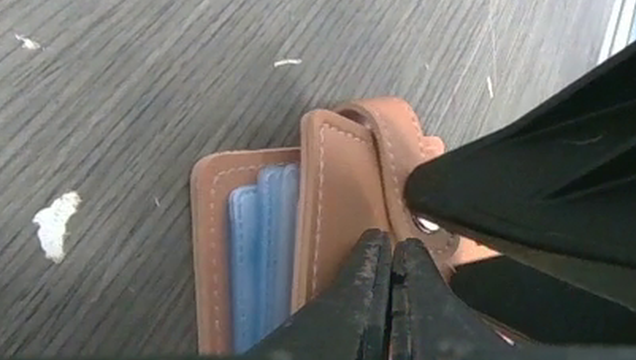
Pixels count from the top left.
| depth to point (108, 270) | 12 cm |
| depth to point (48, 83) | 11 cm |
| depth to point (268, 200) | 13 cm |
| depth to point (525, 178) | 14 cm |
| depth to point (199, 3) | 13 cm |
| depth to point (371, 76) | 18 cm |
